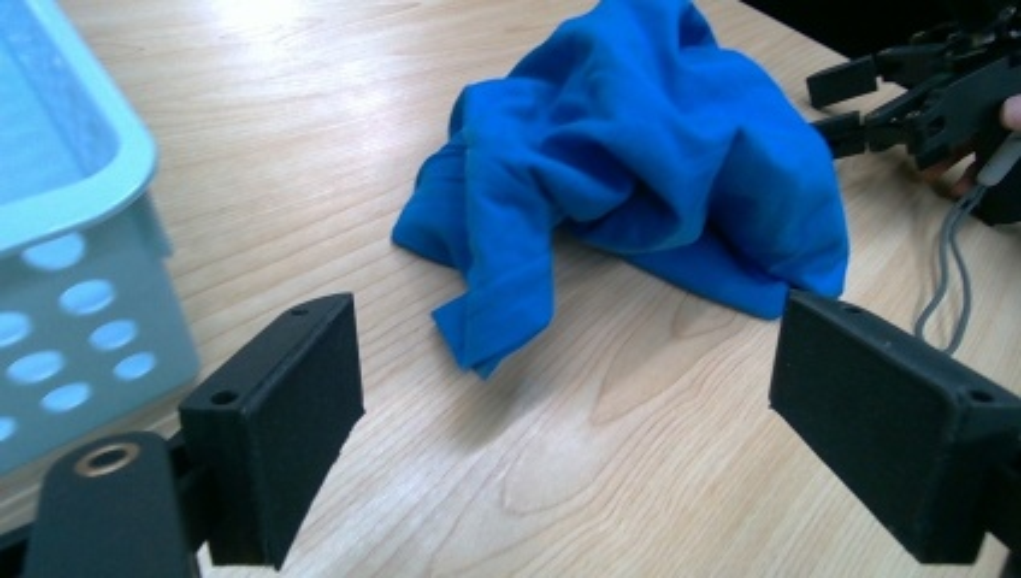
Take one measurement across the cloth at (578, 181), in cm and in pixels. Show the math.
True size ≈ 16.2 cm
Edges: (398, 218), (816, 134)
Size in the image = sqrt((816 - 398)^2 + (218 - 134)^2) = 426 px
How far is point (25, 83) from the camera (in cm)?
22.4
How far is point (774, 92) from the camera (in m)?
0.220
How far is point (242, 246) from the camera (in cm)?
19.7
